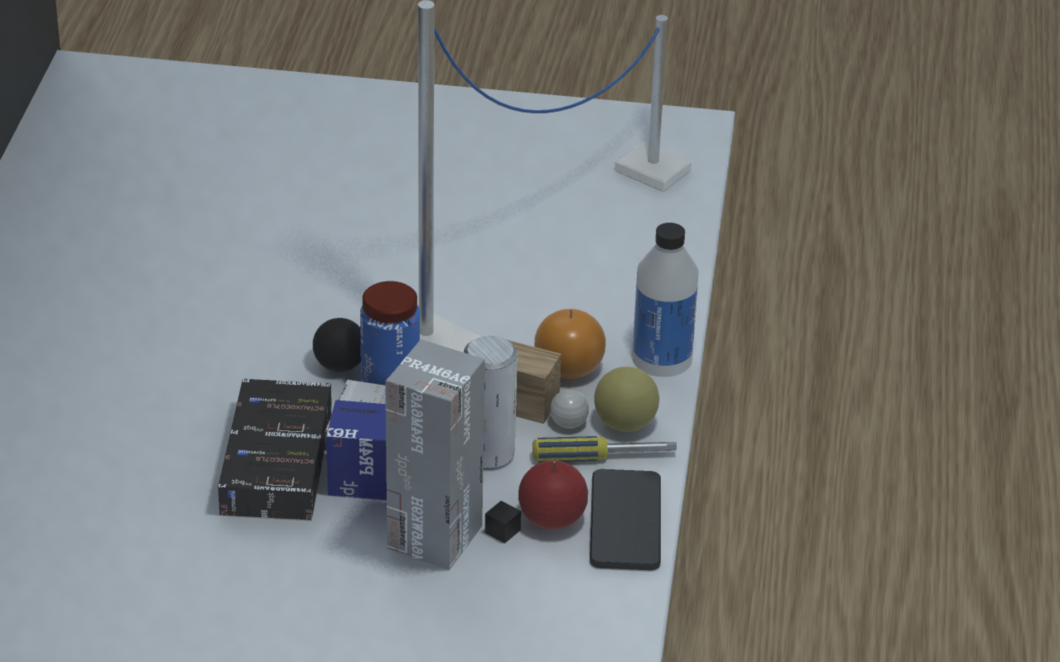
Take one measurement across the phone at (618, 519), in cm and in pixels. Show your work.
Real size ≈ 6.7 cm
Edge pixels: (591, 519), (660, 519)
Size in the image = 660 − 591 = 69 px
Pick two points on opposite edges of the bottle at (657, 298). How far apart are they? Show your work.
Real size ≈ 6.2 cm
Edge pixels: (635, 297), (695, 301)
Size in the image = √((695 − 635)² + (301 − 297)²) = 60 px
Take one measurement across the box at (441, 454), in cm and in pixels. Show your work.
Real size ≈ 9.7 cm
Edge pixels: (385, 453), (482, 455)
Size in the image = √((482 − 385)² + (455 − 453)²) = 97 px
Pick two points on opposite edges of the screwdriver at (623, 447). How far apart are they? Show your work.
Real size ≈ 14.6 cm
Edge pixels: (532, 450), (675, 446)
Size in the image = √((675 − 532)² + (450 − 446)²) = 143 px
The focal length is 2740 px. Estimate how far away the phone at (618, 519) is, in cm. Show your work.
Distance = focal length × real size / size in the image = 2740 × 6.7 / 69 = 266.1 cm
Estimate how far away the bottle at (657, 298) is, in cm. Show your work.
Distance = focal length × real size / size in the image = 2740 × 6.2 / 60 = 283.1 cm
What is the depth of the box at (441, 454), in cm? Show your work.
Distance = focal length × real size / size in the image = 2740 × 9.7 / 97 = 274.0 cm
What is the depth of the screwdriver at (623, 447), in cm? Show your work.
Distance = focal length × real size / size in the image = 2740 × 14.6 / 143 = 279.7 cm
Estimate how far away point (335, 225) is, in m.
3.090
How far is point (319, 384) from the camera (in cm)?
280.0
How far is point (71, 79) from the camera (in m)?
3.322
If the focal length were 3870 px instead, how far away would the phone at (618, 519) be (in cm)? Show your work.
Distance = focal length × real size / size in the image = 3870 × 6.7 / 69 = 375.8 cm
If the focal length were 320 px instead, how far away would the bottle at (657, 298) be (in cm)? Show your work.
Distance = focal length × real size / size in the image = 320 × 6.2 / 60 = 33.1 cm
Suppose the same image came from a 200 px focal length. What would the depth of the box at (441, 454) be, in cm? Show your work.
Distance = focal length × real size / size in the image = 200 × 9.7 / 97 = 20.0 cm
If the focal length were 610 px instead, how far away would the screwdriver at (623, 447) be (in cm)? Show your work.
Distance = focal length × real size / size in the image = 610 × 14.6 / 143 = 62.3 cm
